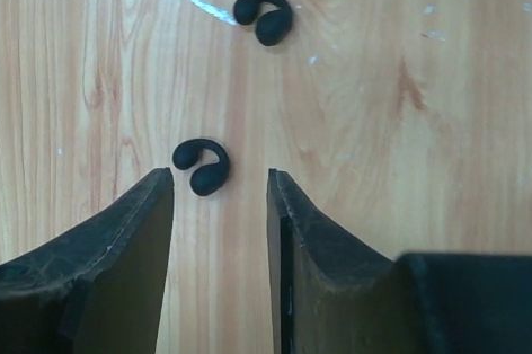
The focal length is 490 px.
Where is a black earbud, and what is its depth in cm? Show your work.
Position in the image: (209, 177)
Endpoints: (187, 141), (221, 186)
Size in the image = √((221 − 187)² + (186 − 141)²) = 56 px
Real size ≈ 2.6 cm
Depth = focal length × real size / size in the image = 490 × 2.6 / 56 = 22.8 cm
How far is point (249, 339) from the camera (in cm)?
22.4
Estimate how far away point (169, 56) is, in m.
0.229
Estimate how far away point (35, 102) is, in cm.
24.0
